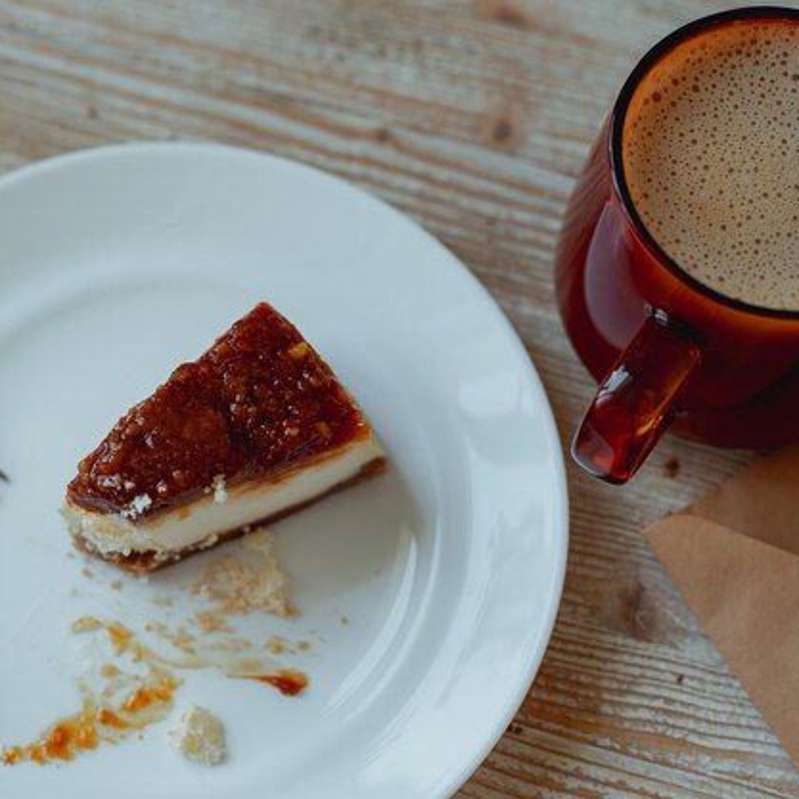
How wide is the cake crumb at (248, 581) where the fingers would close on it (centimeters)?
Roughly 2.3 centimeters.
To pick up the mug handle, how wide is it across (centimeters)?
Roughly 1.8 centimeters.
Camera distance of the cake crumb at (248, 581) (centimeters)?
Roughly 48.1 centimeters.
